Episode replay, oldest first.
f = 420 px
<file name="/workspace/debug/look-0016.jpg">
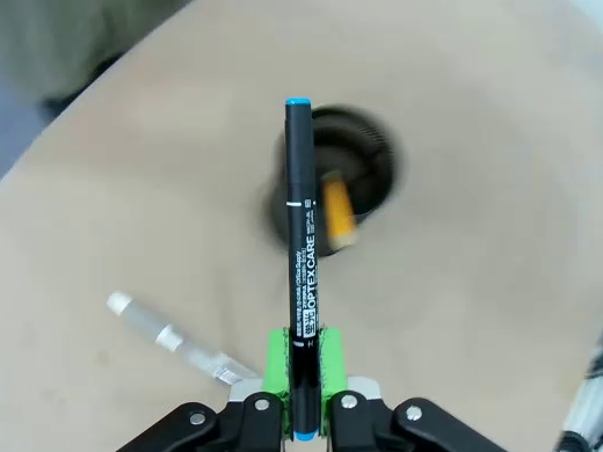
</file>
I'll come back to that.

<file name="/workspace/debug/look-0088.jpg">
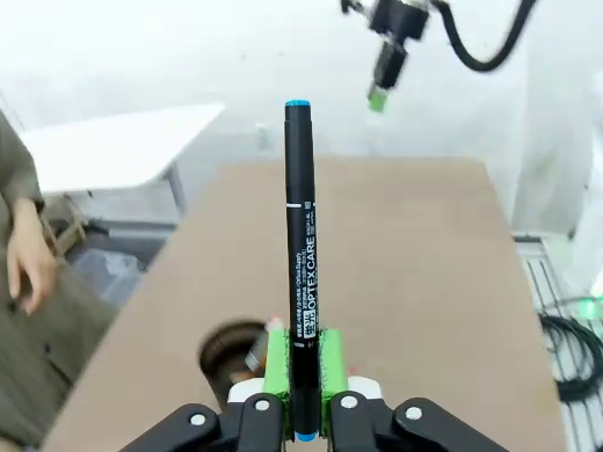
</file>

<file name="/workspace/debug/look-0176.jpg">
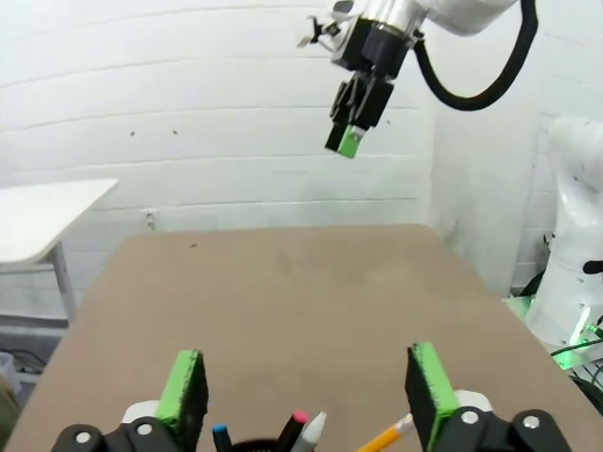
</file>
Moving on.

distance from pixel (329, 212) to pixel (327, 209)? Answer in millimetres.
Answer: 19 mm
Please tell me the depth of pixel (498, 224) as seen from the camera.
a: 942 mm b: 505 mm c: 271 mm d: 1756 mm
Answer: d
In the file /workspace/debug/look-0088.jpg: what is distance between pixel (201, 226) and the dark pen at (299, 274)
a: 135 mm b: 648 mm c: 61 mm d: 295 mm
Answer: b
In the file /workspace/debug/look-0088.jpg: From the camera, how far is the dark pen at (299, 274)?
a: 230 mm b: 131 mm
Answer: b
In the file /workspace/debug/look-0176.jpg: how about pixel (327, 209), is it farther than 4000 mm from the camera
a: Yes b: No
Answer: b
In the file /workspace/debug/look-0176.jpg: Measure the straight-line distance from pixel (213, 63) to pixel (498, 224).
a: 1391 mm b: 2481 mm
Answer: a
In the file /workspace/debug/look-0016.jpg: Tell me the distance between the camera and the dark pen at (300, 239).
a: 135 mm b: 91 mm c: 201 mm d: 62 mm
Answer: a
